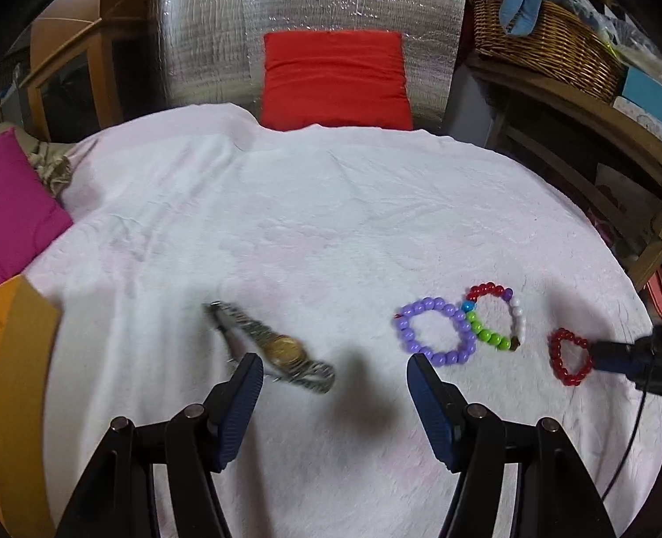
Question: How far from the camera would you say the point at x=136, y=306 is (centimeters)? Answer in a sentence.
Answer: Judging by eye, the point at x=136, y=306 is 18.2 cm from the camera.

Question: How far from the camera would you say the point at x=463, y=403 is (centimeters)? Answer in a sentence.
Answer: Judging by eye, the point at x=463, y=403 is 7.4 cm from the camera.

Question: How far from the camera would you say the point at x=357, y=154 is (centimeters)? Answer in a sentence.
Answer: Judging by eye, the point at x=357, y=154 is 39.4 cm from the camera.

